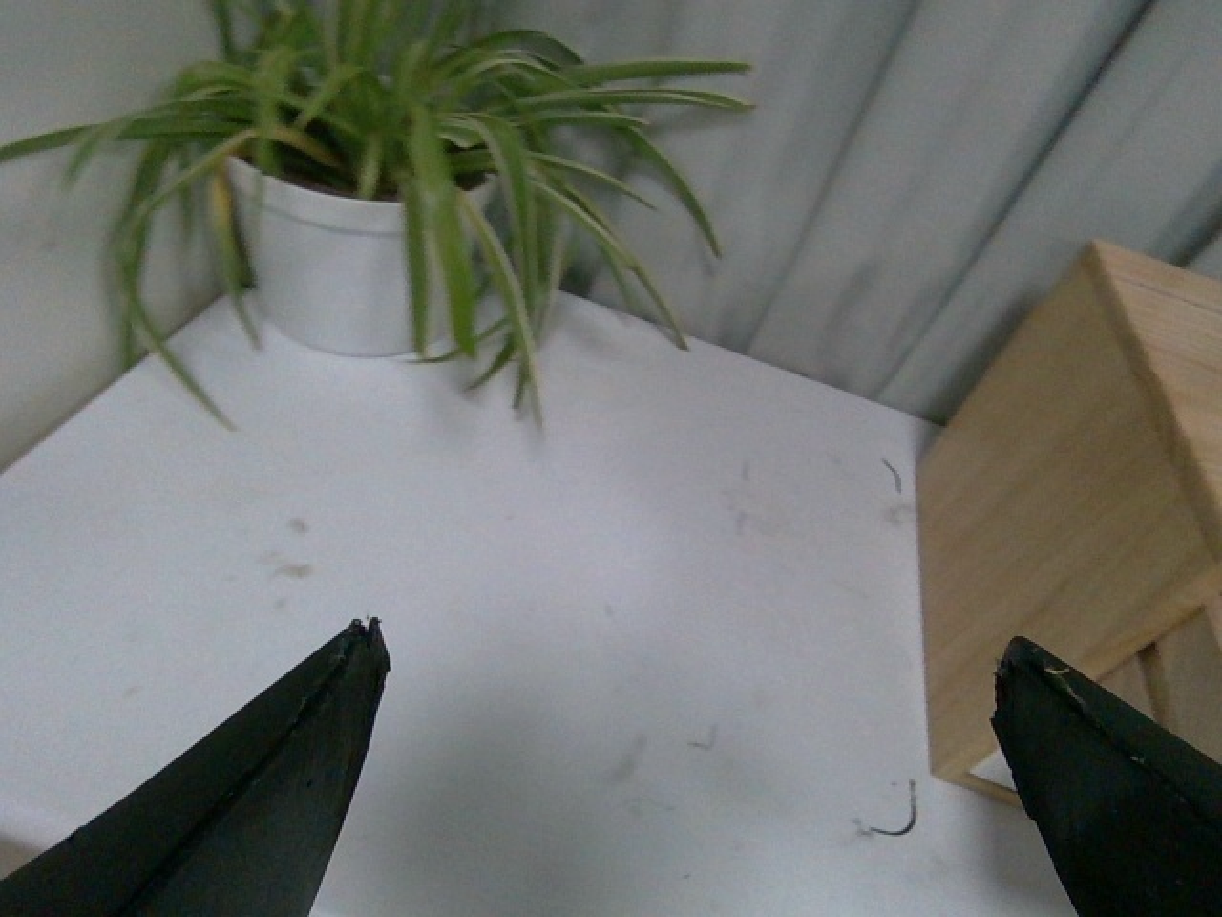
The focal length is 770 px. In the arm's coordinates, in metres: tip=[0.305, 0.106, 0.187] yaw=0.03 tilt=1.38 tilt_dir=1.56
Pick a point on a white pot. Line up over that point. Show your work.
White pot: pixel (354, 258)
Going straight down, the gripper lands: below the image
Error right in the image ≈ -0.128 m
Error up in the image ≈ 0.361 m
Image right, in the arm's axes = (cos(yaw), sin(yaw)) = (cos(0.03), sin(0.03)) = (1.000, 0.030)
Image up, in the arm's axes = (-sin(yaw), cos(yaw)) = (-0.030, 1.000)
Move = error right × image right + error up × image up = -0.128 × (1.000, 0.030) + 0.361 × (-0.030, 1.000) = (-0.139, 0.357) m
Goal = tip + move = (0.305, 0.106) + (-0.139, 0.357) = (0.166, 0.463) m
Length of the move = √((-0.139)² + 0.357²) = 0.383 m
Lined up before moving (within 0.02 m)? 0.383 ≥ 0.02, so no
